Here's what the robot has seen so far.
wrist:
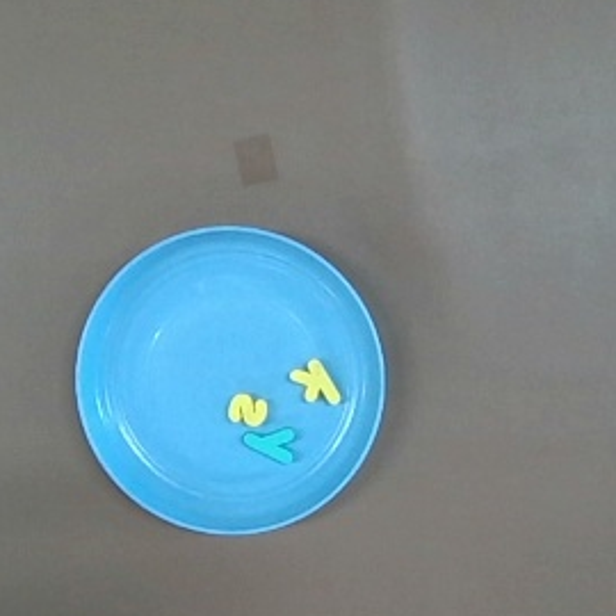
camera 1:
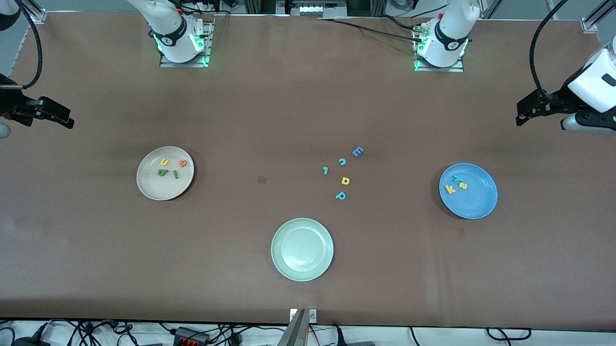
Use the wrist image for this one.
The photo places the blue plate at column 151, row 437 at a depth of 58.5 cm.
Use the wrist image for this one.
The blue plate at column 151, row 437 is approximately 19.9 cm in width.
